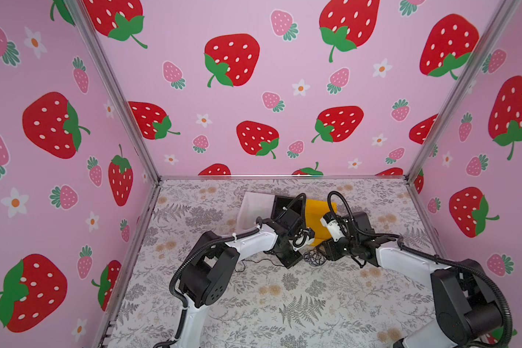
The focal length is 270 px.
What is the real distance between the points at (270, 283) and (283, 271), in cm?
6.5
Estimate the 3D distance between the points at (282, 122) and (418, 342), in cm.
83.2
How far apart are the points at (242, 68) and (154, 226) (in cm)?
68.0
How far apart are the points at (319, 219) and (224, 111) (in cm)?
54.3
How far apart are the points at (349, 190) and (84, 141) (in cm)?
99.6
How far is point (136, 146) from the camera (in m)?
1.092
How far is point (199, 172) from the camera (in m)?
1.259
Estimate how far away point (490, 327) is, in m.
0.456
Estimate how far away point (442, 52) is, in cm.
87.1
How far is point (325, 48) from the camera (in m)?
0.852
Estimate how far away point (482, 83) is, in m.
0.873
